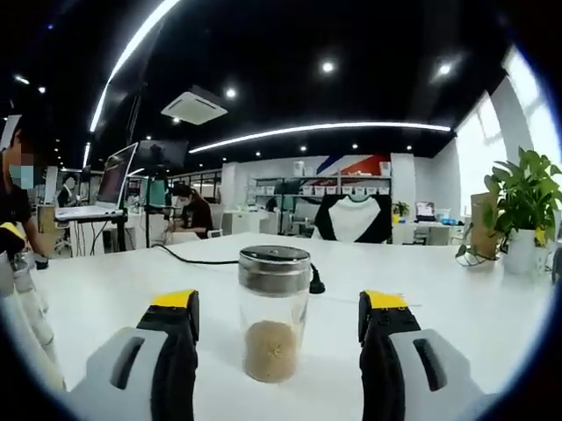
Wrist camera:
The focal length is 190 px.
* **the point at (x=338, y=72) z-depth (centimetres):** 214.4
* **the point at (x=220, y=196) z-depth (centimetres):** 568.8
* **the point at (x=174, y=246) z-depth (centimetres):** 57.6
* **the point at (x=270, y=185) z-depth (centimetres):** 548.9
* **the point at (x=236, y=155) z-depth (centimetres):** 591.7
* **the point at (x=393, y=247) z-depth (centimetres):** 69.3
